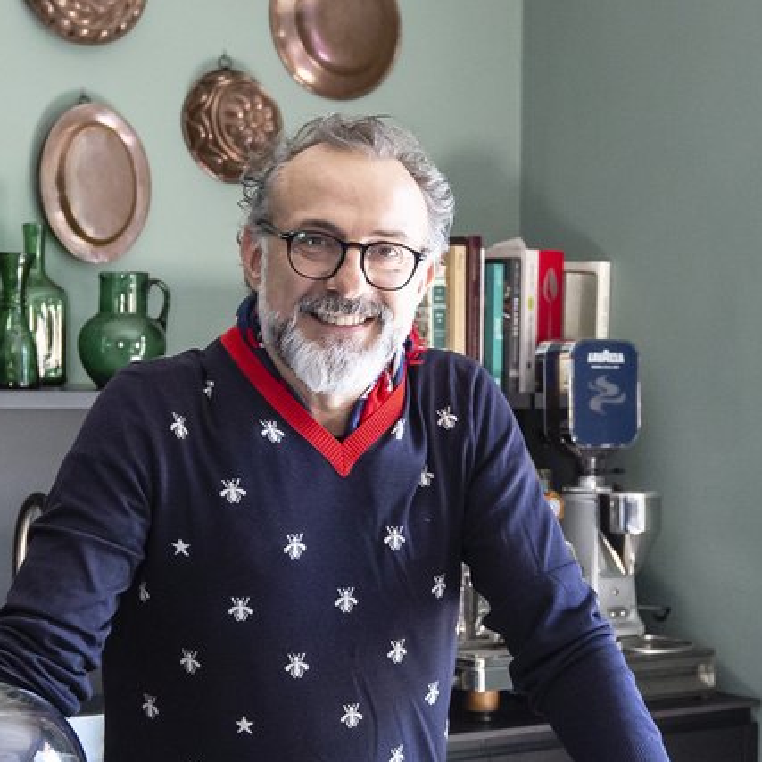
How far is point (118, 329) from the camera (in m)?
3.35
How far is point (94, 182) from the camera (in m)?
3.48
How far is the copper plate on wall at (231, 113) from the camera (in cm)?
364.3
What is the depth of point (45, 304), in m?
3.31
